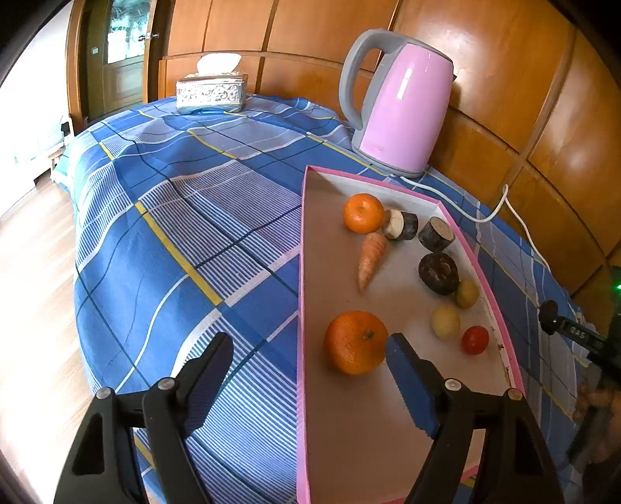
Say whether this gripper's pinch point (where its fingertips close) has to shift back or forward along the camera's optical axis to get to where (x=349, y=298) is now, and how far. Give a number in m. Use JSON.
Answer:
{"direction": "forward", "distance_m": 0.044}

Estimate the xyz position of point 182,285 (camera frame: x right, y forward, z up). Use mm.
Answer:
(-90, 154, -11)

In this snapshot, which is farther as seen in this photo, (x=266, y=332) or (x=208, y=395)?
(x=266, y=332)

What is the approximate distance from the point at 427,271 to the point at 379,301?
56mm

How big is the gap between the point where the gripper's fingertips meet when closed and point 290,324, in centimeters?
2.5

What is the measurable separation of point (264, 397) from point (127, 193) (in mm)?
257

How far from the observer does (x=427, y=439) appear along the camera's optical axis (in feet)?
0.374

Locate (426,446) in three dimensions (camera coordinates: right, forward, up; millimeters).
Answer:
(77, 110, -116)

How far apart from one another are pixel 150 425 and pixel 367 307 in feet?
0.511

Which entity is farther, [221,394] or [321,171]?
[321,171]

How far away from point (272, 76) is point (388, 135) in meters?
0.497

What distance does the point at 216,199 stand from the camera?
0.730 feet

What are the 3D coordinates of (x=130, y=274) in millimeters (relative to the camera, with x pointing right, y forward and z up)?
(-150, 161, -4)

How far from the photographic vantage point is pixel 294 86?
53.0 centimetres

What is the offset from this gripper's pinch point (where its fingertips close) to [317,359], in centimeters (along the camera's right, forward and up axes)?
(0.6, 0.9, -2.1)

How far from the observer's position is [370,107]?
0.972 feet

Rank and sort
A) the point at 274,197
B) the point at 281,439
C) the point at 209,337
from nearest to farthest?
the point at 281,439 → the point at 209,337 → the point at 274,197

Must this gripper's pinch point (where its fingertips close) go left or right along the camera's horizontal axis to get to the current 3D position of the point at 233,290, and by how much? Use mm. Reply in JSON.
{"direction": "left", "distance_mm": 52}

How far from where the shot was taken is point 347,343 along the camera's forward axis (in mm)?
120

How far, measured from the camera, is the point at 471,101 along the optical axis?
31.0 centimetres

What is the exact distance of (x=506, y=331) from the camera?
15.2cm

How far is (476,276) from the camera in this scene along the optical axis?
0.200 meters

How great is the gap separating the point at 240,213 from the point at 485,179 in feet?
1.657

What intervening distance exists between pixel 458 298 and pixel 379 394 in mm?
121

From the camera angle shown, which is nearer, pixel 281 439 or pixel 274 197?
pixel 281 439

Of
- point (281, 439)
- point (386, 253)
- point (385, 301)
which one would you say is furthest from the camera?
point (386, 253)

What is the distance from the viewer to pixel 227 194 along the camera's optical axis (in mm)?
231
